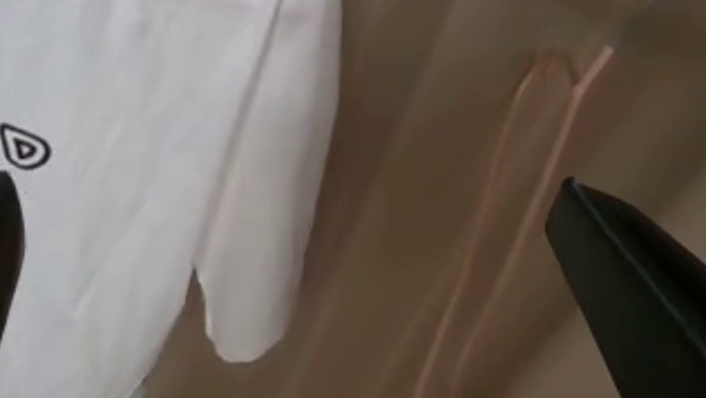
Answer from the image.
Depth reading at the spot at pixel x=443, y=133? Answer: 67.8 cm
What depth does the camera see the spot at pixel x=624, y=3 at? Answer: 56.1 cm
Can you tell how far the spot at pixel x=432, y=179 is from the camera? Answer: 70.7 cm
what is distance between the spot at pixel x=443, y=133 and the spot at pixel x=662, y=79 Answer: 18.0 cm
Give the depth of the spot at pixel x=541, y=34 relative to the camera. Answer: 59.9 cm
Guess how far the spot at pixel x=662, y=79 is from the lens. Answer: 57.3 cm
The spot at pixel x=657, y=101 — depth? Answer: 58.3 cm
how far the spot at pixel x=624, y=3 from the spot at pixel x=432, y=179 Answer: 22.5 cm
